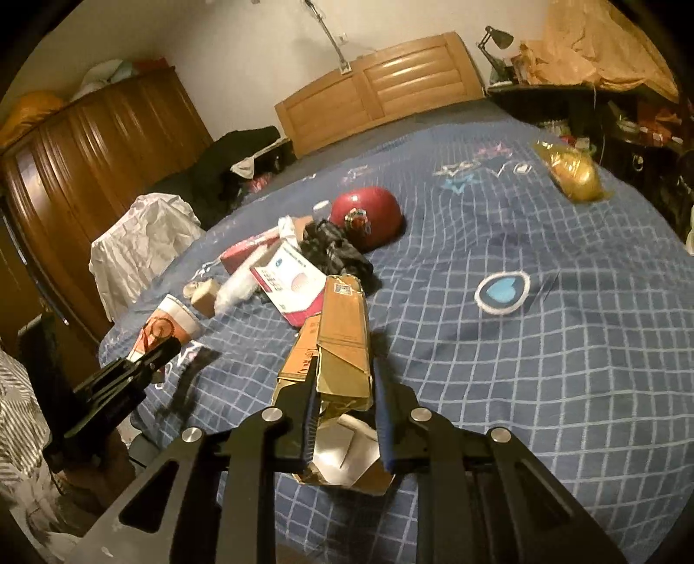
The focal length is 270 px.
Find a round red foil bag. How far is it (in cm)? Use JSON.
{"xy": [369, 214], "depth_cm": 26.6}
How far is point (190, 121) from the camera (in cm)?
184.2
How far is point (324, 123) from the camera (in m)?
1.704
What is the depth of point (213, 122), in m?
1.964
